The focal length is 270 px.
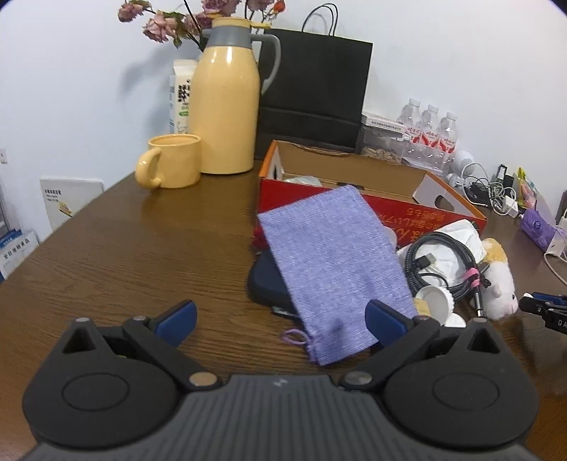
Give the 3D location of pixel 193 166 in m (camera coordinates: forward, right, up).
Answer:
(0.424, -0.151, 0.119)

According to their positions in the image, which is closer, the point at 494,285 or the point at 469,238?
the point at 494,285

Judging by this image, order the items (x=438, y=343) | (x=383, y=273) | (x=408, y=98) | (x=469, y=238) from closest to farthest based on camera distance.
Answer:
1. (x=438, y=343)
2. (x=383, y=273)
3. (x=469, y=238)
4. (x=408, y=98)

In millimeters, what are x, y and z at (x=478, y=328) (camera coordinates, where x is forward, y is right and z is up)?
(74, 73, -34)

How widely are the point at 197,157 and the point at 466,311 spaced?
1.502 ft

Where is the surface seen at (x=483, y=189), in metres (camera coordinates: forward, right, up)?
(0.639, 0.626, 0.148)

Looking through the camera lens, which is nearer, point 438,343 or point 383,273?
point 438,343

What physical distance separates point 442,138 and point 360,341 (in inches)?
26.72

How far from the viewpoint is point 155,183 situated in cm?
38.9

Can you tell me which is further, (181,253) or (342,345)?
(181,253)

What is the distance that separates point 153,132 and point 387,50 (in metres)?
0.72

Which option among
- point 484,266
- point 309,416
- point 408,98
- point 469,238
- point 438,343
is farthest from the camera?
point 408,98

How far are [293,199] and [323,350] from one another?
17.3 centimetres

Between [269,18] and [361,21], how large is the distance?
301 mm

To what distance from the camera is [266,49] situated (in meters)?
0.49

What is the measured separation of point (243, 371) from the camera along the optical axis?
0.17 m

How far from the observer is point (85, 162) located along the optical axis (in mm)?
745

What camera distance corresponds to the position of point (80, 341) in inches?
2.75

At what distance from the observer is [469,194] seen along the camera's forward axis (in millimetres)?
666

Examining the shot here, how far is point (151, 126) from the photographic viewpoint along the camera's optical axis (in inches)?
27.03

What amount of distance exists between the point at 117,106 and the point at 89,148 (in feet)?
0.65

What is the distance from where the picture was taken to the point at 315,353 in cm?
18.2

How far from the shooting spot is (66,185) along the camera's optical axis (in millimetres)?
787
